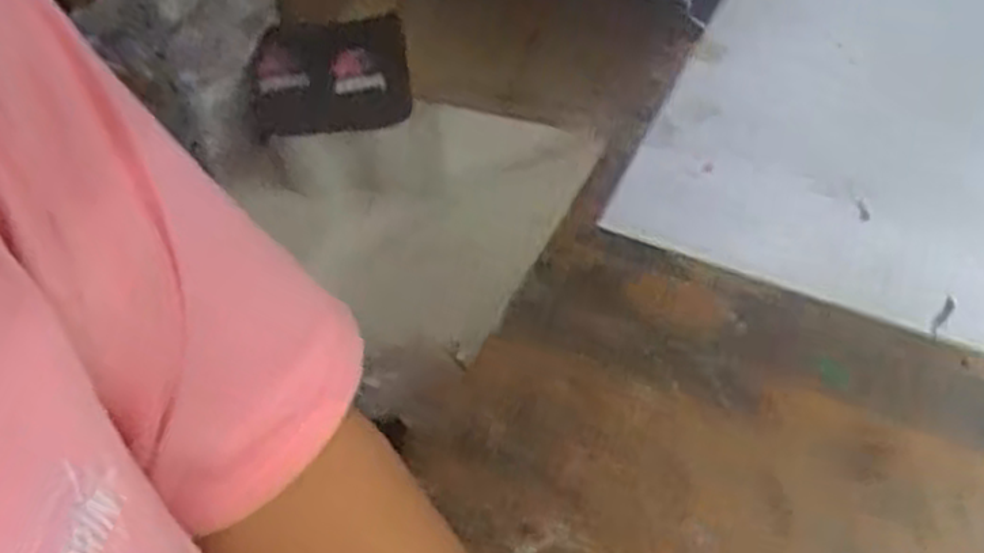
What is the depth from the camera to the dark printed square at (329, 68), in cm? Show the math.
Edge pixels: (249, 87), (408, 68)
True span across the view ≈ 25.6 cm
Span in pixels = √((408 - 249)² + (87 - 68)²) = 160 px
Focal length ≈ 1020 px
Distance from the camera = focal length · true span / span in pixels = 1020 · 25.6 / 160 = 163.2 cm
